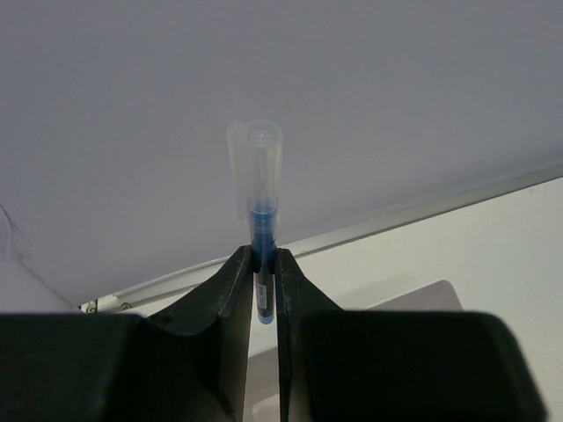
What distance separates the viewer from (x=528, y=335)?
36.4 cm

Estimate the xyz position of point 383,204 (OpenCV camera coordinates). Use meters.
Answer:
(0.148, -0.017, 0.479)

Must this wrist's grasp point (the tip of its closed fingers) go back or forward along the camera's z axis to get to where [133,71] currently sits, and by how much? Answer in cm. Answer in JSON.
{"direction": "forward", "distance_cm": 9.3}

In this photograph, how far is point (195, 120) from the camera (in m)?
0.289

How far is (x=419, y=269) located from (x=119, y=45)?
1.263ft

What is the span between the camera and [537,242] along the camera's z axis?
0.431 meters

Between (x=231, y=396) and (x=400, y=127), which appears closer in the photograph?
(x=231, y=396)

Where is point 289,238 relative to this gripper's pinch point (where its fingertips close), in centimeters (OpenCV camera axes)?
(2.2, 1.3, 31.8)

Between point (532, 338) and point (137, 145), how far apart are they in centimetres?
43.9

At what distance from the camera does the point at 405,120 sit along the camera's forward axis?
0.365 metres

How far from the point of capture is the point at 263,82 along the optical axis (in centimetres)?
28.0

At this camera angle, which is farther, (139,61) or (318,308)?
(139,61)

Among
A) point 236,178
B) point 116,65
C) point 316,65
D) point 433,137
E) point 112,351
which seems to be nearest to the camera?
point 112,351

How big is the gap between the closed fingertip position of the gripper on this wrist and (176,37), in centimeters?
17.6

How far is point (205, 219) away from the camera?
392 mm

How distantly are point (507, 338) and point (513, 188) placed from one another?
56.6cm

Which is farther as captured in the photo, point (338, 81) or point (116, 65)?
point (338, 81)

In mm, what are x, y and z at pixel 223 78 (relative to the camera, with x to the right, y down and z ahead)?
(-43, -108, 268)

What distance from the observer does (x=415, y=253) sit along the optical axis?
0.436 metres

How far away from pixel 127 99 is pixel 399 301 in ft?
0.852

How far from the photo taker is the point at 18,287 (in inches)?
13.55

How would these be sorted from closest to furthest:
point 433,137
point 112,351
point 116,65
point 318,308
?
point 112,351
point 318,308
point 116,65
point 433,137

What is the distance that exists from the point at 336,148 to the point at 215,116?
13.8 centimetres

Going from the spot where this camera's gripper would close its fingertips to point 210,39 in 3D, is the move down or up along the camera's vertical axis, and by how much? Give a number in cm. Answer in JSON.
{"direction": "up", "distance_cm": 14.3}

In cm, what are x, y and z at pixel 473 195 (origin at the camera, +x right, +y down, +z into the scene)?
(28.5, -3.1, 49.6)

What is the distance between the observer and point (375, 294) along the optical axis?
0.406 metres

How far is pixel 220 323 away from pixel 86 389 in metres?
0.043
